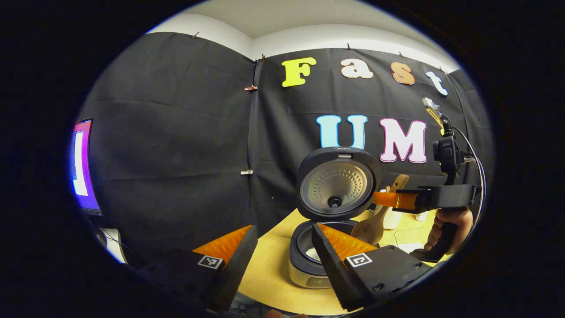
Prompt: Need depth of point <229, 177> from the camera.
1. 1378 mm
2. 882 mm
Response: 2

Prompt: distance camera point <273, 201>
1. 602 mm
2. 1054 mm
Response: 2

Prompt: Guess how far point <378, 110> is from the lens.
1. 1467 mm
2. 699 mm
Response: 2

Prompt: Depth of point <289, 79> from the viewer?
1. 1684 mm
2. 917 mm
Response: 2

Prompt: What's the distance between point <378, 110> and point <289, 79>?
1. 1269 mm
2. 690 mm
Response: 2

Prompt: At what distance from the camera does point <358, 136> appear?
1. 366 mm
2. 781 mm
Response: 2

